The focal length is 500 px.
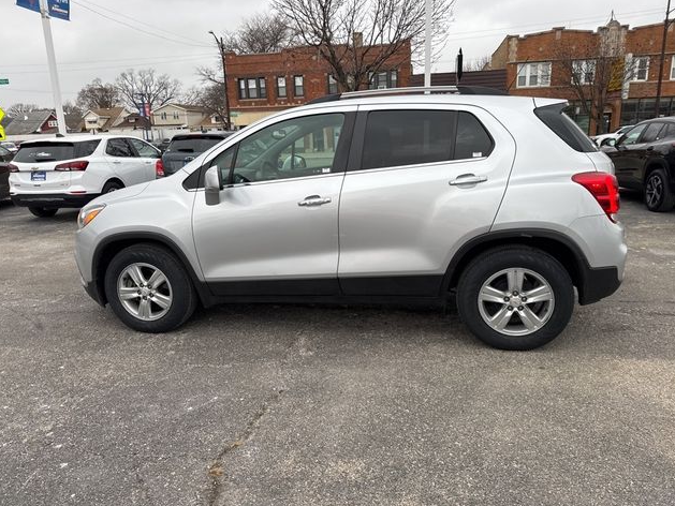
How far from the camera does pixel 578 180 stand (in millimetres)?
3358

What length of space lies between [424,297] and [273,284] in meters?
1.17

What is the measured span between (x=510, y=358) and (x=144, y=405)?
99.0 inches

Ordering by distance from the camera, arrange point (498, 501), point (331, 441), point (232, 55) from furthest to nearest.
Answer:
point (232, 55), point (331, 441), point (498, 501)

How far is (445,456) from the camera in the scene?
100 inches

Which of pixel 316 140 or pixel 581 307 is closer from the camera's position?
pixel 316 140

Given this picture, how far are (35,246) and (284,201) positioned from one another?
6299 millimetres

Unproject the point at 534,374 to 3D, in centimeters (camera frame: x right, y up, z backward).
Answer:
(133, -82, -333)

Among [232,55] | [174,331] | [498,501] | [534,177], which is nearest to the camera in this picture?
[498,501]

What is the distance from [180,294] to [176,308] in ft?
0.44

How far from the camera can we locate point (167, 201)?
3.94 m

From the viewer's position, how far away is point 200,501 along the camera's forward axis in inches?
90.4

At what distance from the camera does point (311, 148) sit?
3817 millimetres

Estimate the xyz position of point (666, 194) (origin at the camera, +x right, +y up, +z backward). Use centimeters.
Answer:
(569, 101, -855)

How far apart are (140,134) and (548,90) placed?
52955 millimetres

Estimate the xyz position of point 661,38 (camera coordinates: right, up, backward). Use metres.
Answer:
(23.25, 15.44, -35.51)

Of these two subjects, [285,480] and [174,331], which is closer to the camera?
[285,480]

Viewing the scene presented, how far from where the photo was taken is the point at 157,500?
7.56 ft

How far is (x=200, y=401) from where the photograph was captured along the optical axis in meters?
3.15

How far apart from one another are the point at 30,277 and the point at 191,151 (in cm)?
577

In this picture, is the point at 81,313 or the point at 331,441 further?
the point at 81,313

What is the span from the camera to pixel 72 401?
3207 millimetres

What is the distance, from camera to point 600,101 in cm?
3348
